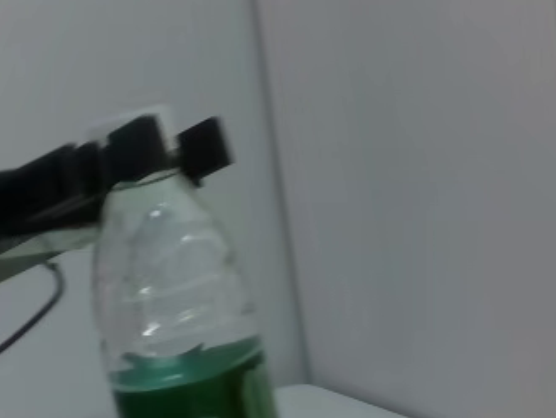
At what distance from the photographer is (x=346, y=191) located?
89.5cm

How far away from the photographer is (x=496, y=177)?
71.7 centimetres

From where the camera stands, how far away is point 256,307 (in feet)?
3.296

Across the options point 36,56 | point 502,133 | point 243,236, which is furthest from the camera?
point 243,236

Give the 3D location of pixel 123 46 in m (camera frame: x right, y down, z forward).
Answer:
(-0.139, -0.148, 0.914)

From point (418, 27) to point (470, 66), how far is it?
6.2 centimetres

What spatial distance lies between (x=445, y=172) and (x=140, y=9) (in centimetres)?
33.1

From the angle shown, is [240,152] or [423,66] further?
[240,152]

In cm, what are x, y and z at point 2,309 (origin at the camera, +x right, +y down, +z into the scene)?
(-24.1, 8.8, 88.1)

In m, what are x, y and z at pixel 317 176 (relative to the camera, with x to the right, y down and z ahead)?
(0.036, -0.030, 0.935)

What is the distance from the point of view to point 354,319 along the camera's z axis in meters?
0.928

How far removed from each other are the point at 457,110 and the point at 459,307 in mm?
152

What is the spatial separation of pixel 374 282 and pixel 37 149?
316 millimetres

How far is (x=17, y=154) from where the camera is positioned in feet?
2.874

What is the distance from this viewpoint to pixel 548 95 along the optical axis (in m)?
0.656

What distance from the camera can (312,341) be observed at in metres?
1.010

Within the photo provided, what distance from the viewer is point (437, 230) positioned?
2.592 feet

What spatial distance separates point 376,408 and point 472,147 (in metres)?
0.285

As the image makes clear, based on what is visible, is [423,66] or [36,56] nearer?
[423,66]

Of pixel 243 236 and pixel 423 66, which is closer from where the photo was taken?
pixel 423 66

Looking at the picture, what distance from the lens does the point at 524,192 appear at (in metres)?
0.694

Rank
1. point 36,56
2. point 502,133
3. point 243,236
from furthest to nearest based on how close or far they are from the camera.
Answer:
point 243,236, point 36,56, point 502,133

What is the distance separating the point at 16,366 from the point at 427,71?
17.20 inches
